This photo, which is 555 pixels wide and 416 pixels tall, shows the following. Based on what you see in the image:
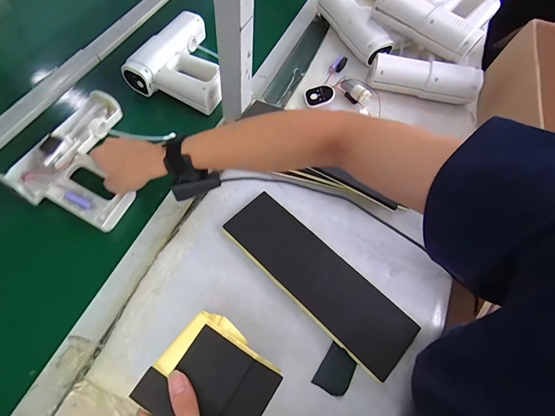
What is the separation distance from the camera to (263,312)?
1.405 feet

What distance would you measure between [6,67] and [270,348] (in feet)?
3.374

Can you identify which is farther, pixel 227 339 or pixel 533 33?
pixel 533 33

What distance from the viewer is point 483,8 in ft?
2.393

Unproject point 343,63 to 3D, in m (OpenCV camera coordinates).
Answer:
(0.144, -0.318, 0.696)

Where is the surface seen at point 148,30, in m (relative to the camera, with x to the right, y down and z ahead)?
(-0.280, -0.382, 0.670)

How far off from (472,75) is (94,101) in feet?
2.372

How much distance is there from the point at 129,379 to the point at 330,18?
816 mm

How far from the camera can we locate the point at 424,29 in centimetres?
64.7

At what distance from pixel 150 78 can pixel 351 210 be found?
0.438 m

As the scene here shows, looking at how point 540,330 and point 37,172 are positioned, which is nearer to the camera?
point 540,330

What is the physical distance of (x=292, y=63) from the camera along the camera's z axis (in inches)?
27.68

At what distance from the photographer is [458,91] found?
2.054ft

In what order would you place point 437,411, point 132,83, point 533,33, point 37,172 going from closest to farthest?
point 437,411
point 37,172
point 132,83
point 533,33

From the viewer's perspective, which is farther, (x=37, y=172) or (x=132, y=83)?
(x=132, y=83)

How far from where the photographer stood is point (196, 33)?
2.179 ft

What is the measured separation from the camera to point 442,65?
2.095ft

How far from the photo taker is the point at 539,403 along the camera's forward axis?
205 millimetres

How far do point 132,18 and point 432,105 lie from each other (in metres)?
0.681

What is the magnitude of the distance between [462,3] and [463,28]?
0.209 metres

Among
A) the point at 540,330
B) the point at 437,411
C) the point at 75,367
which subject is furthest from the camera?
the point at 75,367

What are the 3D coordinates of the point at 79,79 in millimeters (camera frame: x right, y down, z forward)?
(-412, -266, 641)

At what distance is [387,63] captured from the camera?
0.644 metres
